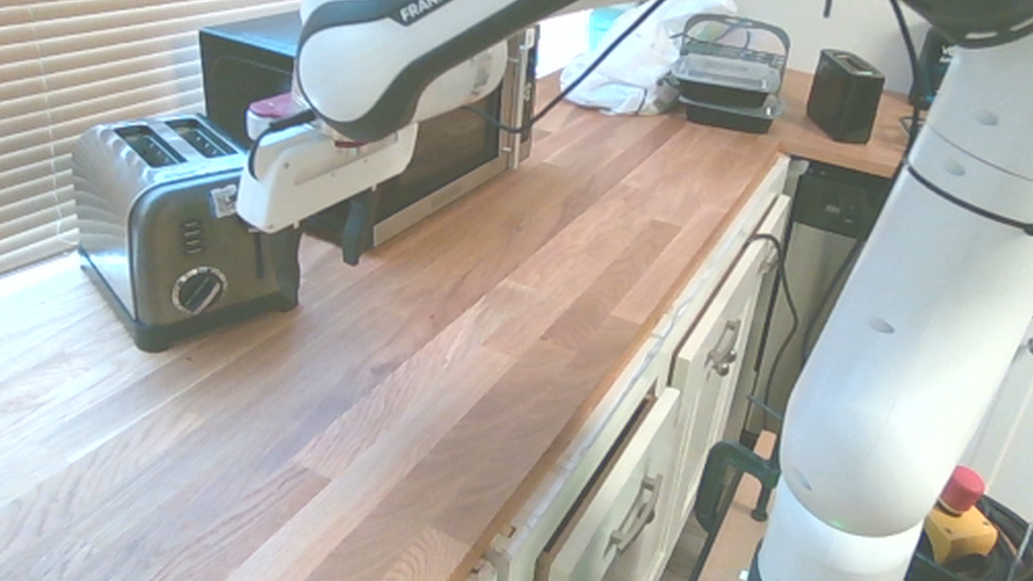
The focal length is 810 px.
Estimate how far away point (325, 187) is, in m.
0.721
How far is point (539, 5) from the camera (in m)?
0.497
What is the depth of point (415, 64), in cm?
53.2
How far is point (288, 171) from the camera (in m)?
0.665
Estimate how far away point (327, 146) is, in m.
0.698
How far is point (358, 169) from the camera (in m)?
0.755
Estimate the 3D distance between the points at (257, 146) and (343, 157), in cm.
9.8
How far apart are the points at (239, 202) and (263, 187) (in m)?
0.032
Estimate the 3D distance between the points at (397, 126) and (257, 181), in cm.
16.9
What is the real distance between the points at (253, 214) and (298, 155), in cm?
6.2
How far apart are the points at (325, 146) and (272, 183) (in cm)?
6.0
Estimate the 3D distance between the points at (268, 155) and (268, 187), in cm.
2.6
